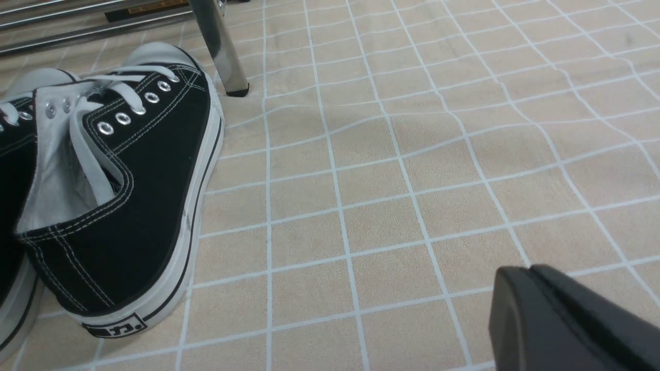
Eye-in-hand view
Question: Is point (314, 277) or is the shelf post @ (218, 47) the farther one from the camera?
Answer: The shelf post @ (218, 47).

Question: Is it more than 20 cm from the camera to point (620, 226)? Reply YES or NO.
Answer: YES.

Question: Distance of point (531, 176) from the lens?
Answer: 31.9 cm.

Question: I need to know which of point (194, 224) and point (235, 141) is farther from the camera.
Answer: Point (235, 141).

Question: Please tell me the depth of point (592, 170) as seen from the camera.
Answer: 31.4 cm.

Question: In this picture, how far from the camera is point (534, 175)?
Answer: 31.8 cm.

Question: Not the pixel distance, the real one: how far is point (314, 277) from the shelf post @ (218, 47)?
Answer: 23.7 cm.

